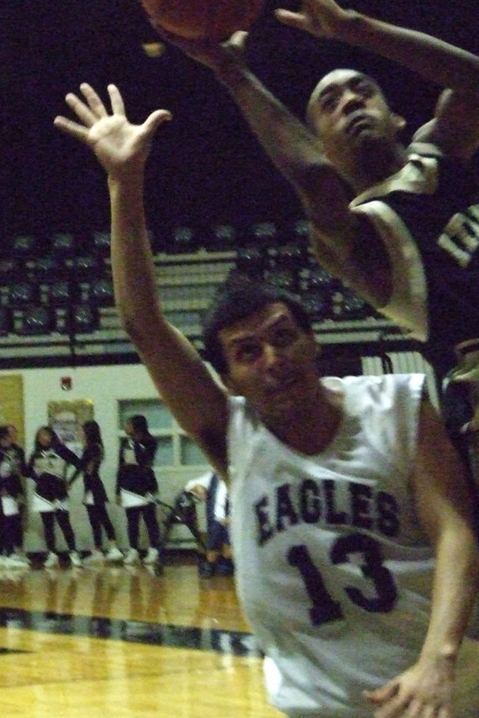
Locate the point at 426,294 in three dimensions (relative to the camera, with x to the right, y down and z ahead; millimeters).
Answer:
(346, -119, 2821)

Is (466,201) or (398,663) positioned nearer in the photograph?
(398,663)

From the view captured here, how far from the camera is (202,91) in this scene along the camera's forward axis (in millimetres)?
17809

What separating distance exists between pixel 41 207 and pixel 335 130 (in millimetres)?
15533

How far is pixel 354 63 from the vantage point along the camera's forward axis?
1649cm

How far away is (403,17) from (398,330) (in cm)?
322

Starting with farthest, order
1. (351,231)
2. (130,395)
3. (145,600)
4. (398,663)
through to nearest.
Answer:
(130,395) > (145,600) > (351,231) > (398,663)

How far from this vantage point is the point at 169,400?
246 cm

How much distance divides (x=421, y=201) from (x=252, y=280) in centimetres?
53

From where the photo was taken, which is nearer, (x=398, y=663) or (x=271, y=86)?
(x=398, y=663)

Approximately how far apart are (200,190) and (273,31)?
10.1ft

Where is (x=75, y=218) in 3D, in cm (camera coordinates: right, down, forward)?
(-196, -168, 1820)

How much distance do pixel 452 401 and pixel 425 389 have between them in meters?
0.38

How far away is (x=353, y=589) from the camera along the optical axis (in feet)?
7.55

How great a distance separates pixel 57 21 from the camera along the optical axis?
52.3 feet

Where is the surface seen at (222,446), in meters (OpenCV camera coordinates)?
(-0.03, 0.14, 2.47)

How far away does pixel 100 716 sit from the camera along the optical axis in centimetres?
640

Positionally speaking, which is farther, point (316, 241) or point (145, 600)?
point (145, 600)

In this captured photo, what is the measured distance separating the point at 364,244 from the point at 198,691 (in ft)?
14.7

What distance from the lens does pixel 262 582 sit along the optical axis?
92.1 inches

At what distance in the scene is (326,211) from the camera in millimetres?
2700

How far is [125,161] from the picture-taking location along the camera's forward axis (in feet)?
8.16

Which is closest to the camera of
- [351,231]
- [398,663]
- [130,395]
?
[398,663]
